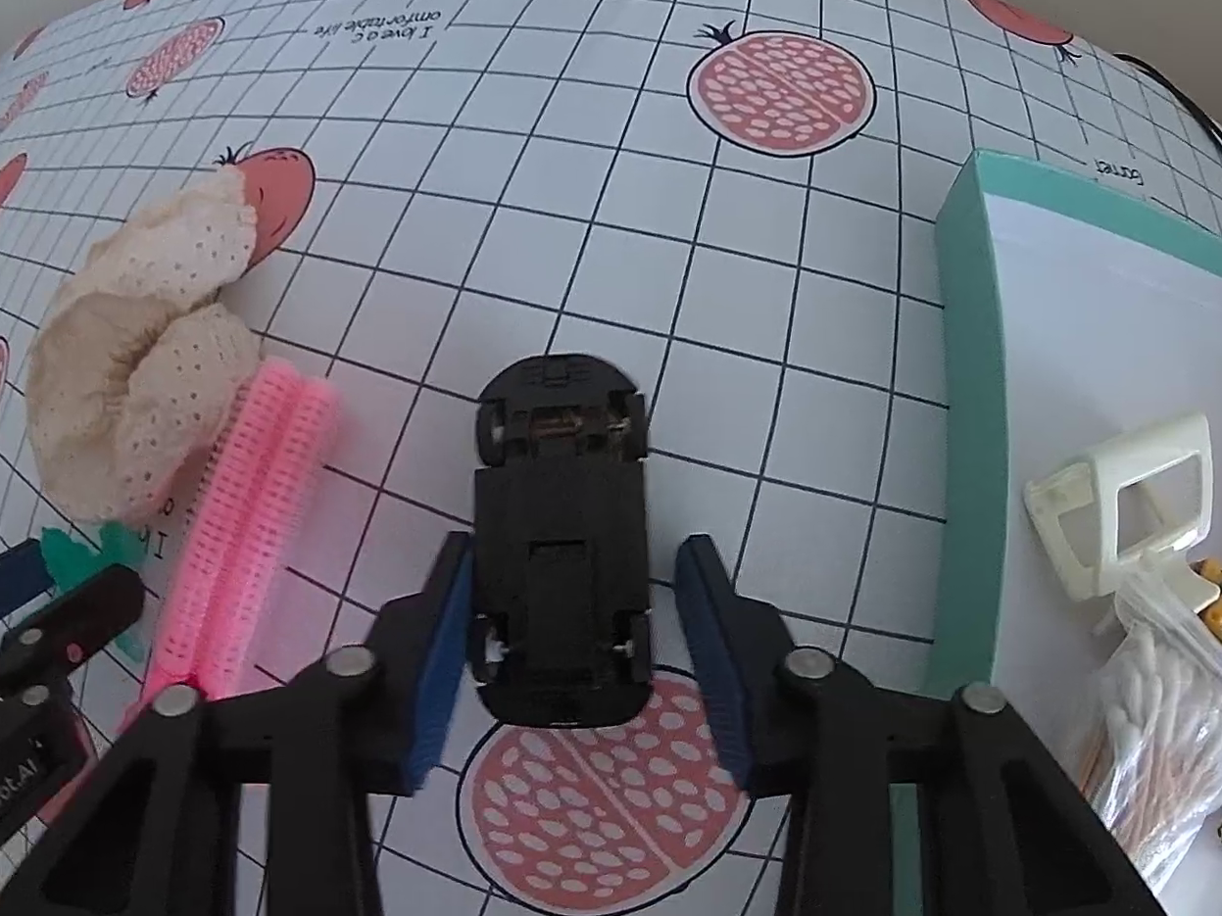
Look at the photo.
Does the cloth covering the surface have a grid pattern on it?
Yes, it does.
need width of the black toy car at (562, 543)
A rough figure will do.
0.03 m.
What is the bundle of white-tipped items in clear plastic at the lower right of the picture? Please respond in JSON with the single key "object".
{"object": "cotton swabs"}
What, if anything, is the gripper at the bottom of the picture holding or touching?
The gripper does not appear to be holding anything, as its open jaws are positioned on either side of an overturned black toy car.
